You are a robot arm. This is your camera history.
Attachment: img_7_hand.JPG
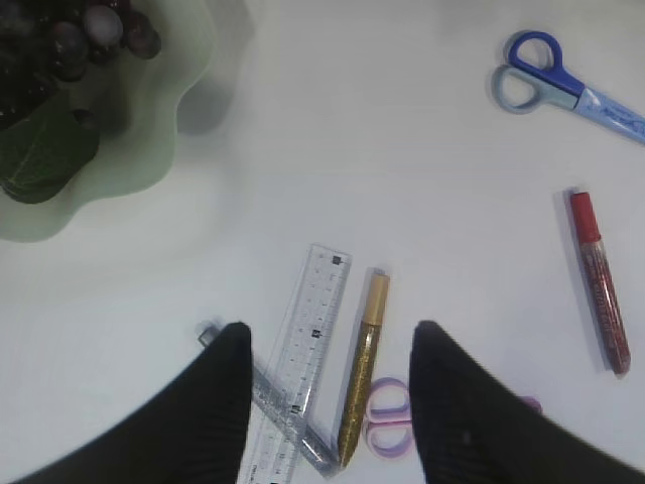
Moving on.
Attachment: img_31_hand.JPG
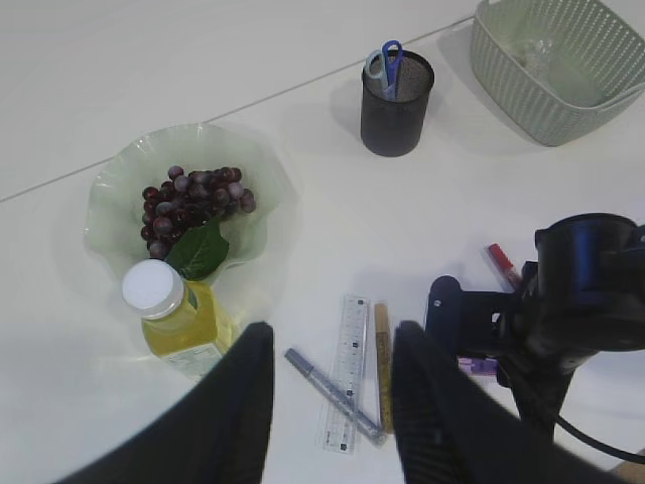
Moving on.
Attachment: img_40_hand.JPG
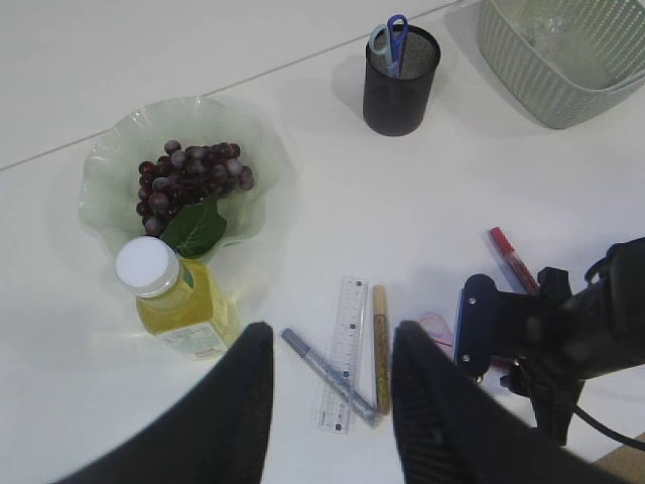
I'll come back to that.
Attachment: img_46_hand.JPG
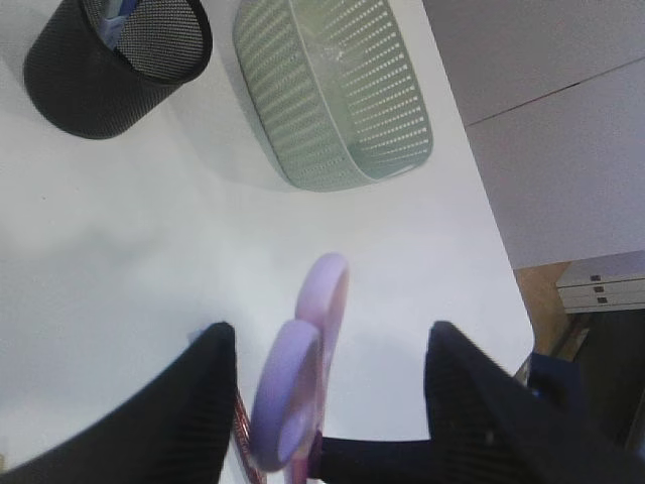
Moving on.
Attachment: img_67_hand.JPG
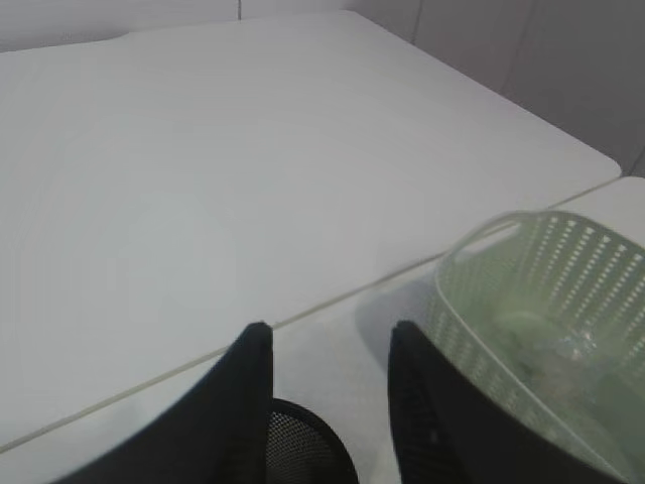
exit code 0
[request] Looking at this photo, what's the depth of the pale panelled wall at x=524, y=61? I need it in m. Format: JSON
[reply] {"estimate_m": 1.227}
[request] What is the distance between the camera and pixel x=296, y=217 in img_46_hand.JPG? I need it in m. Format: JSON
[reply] {"estimate_m": 0.477}
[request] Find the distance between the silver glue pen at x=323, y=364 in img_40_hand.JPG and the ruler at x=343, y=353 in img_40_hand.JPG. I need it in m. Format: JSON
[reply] {"estimate_m": 0.024}
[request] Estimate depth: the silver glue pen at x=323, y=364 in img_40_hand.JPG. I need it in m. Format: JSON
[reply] {"estimate_m": 0.504}
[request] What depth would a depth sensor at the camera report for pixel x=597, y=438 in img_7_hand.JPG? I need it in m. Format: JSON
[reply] {"estimate_m": 0.355}
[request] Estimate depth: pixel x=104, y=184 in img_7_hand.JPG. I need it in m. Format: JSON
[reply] {"estimate_m": 0.266}
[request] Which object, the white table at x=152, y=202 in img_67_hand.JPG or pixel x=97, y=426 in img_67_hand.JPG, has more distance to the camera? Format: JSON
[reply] {"estimate": "white table at x=152, y=202 in img_67_hand.JPG"}
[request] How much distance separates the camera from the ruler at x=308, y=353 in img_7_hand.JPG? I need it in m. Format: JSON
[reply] {"estimate_m": 0.332}
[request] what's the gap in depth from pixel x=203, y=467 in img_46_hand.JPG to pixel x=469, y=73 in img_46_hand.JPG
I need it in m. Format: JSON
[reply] {"estimate_m": 1.155}
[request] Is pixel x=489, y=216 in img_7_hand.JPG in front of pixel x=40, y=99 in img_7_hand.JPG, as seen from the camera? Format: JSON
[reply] {"estimate": false}
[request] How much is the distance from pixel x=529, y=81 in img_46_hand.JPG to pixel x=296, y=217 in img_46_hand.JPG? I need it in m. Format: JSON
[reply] {"estimate_m": 0.923}
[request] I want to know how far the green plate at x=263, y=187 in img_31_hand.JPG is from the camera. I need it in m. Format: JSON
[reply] {"estimate_m": 0.586}
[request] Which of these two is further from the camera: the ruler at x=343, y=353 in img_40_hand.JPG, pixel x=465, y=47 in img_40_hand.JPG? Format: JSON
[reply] {"estimate": "pixel x=465, y=47 in img_40_hand.JPG"}
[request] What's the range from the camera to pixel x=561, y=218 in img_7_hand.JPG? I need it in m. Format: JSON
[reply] {"estimate_m": 0.340}
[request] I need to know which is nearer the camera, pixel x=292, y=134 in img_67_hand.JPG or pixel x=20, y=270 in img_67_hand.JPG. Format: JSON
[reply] {"estimate": "pixel x=20, y=270 in img_67_hand.JPG"}
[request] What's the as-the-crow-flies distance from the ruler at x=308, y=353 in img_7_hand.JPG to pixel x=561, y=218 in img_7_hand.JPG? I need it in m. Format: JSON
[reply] {"estimate_m": 0.194}
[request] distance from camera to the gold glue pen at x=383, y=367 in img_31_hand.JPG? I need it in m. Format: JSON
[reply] {"estimate_m": 0.514}
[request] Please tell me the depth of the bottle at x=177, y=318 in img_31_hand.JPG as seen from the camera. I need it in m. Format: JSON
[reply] {"estimate_m": 0.379}
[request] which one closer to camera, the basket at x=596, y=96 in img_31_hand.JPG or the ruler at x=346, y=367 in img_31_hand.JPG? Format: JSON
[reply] {"estimate": "ruler"}
